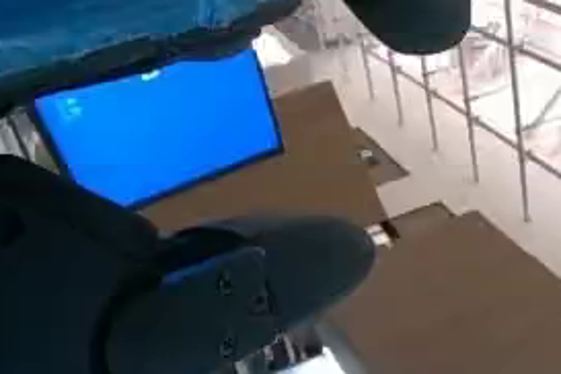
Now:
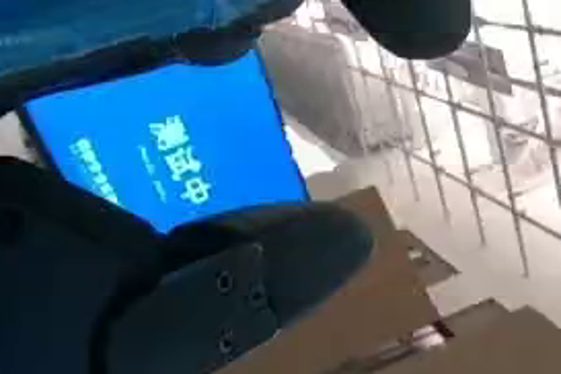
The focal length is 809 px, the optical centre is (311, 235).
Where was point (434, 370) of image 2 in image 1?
[381, 275]
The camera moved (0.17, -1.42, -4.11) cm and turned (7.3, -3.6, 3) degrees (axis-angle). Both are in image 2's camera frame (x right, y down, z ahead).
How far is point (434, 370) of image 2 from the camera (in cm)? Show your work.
In image 1: (381, 275)
Lens distortion: small
Corrected for the turn = (381, 275) rotated by (-7.3, 3.6, -3) degrees = (439, 375)
Shift in x = 439 − 434 = 5 px, too small to triangulate
Estimated depth ≈ 357.1 cm
